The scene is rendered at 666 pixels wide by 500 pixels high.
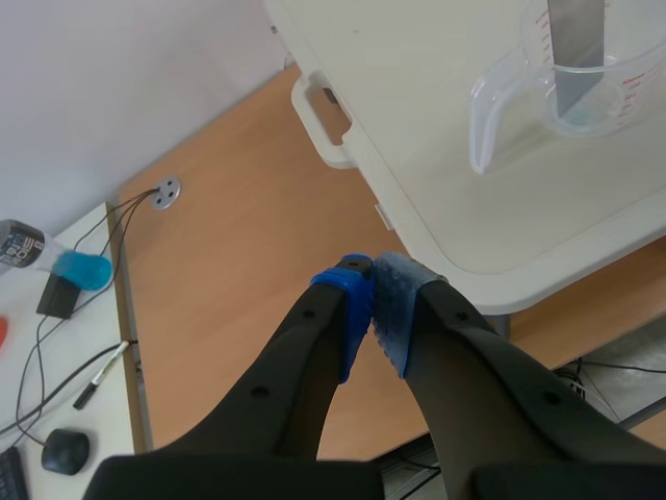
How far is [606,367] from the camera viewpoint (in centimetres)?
73.9

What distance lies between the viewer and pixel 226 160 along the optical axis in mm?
768

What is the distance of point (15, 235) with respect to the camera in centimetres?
62.0

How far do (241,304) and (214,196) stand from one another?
22.8 centimetres

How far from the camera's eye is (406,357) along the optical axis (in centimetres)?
10.6

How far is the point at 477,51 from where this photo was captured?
37.0cm

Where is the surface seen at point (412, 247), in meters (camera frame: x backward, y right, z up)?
(-0.321, 0.060, 0.008)

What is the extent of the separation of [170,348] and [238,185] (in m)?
0.299

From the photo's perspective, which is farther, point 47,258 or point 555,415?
point 47,258

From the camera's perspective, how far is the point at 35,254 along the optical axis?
25.57 inches

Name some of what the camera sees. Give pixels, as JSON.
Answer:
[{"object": "beaker", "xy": [583, 104]}]

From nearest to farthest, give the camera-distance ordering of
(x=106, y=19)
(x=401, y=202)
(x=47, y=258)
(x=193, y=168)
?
(x=401, y=202) → (x=106, y=19) → (x=47, y=258) → (x=193, y=168)

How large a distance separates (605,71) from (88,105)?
2.571 feet

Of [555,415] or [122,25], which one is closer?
[555,415]

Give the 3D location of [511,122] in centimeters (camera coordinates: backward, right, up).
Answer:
(-32.9, 14.2, 11.0)

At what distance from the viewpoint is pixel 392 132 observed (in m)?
0.371

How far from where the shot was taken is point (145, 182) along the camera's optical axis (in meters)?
0.844

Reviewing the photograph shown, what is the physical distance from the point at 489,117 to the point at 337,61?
0.218m
